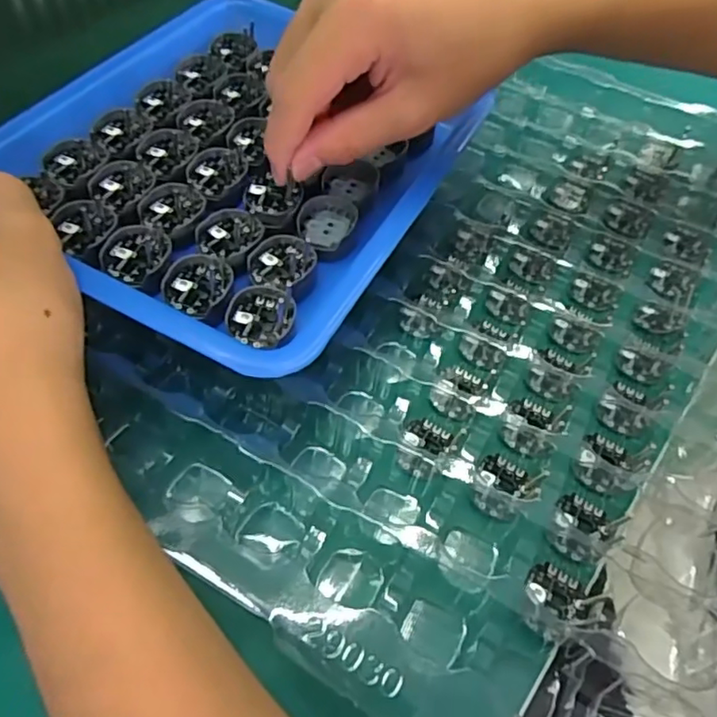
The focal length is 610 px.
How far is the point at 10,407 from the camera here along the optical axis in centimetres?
15.9

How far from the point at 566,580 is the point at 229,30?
1.054ft

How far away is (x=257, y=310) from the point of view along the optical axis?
0.234 metres

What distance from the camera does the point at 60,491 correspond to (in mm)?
152

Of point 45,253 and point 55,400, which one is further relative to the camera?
point 45,253

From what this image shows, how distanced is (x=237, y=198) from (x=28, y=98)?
3.255 ft

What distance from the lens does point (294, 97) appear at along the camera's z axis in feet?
0.734

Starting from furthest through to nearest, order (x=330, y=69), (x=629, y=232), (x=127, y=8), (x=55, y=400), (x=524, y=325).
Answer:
(x=127, y=8) > (x=629, y=232) > (x=524, y=325) > (x=330, y=69) > (x=55, y=400)

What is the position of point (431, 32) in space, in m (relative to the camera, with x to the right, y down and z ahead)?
(0.026, -0.115, 0.213)

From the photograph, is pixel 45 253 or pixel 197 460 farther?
pixel 197 460

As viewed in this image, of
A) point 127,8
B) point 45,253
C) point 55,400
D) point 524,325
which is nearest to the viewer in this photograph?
point 55,400

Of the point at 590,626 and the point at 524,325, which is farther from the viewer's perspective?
the point at 524,325

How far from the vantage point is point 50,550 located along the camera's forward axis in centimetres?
14.4

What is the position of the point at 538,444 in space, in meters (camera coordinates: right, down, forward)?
(0.073, 0.035, 0.247)

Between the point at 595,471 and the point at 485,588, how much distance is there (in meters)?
0.068

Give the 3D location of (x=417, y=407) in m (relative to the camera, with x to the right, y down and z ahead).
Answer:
(0.025, 0.020, 0.251)

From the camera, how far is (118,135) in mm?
284

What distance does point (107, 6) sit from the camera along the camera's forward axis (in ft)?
3.393

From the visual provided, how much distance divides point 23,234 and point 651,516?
0.774ft

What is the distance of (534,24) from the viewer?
0.230m

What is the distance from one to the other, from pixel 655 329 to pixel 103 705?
0.262 m

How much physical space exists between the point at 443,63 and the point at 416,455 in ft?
0.482

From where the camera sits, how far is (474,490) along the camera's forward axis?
23.1 cm
